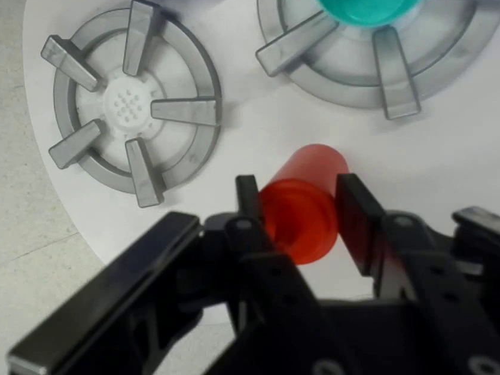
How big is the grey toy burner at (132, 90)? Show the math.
Real span ≈ 13.7 cm
Edges: (125, 8), (142, 207)
Apparent span = √((142 − 125)² + (207 − 8)²) = 200 px
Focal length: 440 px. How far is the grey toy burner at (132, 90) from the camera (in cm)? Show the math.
Depth = focal length × real span / apparent span = 440 × 13.7 / 200 = 30.1 cm
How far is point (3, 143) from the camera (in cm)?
94.6
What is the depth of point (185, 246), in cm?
11.7
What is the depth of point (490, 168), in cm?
25.2
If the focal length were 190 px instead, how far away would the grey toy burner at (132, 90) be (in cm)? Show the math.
Depth = focal length × real span / apparent span = 190 × 13.7 / 200 = 13.0 cm
